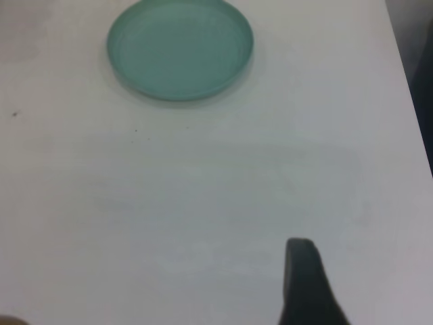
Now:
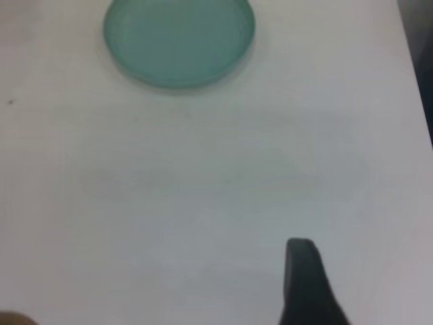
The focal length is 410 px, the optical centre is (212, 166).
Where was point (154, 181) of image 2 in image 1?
[154, 188]
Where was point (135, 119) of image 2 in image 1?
[137, 128]
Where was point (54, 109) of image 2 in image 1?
[57, 119]
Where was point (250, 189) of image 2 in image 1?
[249, 196]
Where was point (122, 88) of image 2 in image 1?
[124, 99]
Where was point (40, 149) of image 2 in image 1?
[43, 157]
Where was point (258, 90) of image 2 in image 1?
[257, 101]
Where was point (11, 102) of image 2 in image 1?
[15, 112]
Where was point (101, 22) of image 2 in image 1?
[105, 38]
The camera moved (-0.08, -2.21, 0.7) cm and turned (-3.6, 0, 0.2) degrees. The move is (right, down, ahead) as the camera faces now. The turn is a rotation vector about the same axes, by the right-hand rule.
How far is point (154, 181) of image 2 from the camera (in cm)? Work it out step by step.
In image 1: (154, 188)
Lens distortion: small
With the camera's turn undone = (154, 188) rotated by (3.6, 0, -0.2) degrees = (154, 162)
Parallax in y = 162 - 181 = -19 px
Pixels from centre = 162 - 166 = -4 px
Depth = (focal length * move down - pixels from centre * move ahead) / parallax = (410 * (-2.21) - (-4) * 0.7) / (-19) = (-906.1 - (-2.8)) / (-19) = -903.3 / (-19) = 47.5 cm
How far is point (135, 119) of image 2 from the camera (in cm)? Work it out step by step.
In image 1: (137, 128)
Lens distortion: small
With the camera's turn undone = (137, 128) rotated by (3.6, 0, -0.2) degrees = (136, 102)
Parallax in y = 102 - 119 = -17 px
Pixels from centre = 102 - 166 = -64 px
Depth = (focal length * move down - pixels from centre * move ahead) / parallax = (410 * (-2.21) - (-64) * 0.7) / (-17) = (-906.1 - (-44.8)) / (-17) = -861.3 / (-17) = 50.7 cm
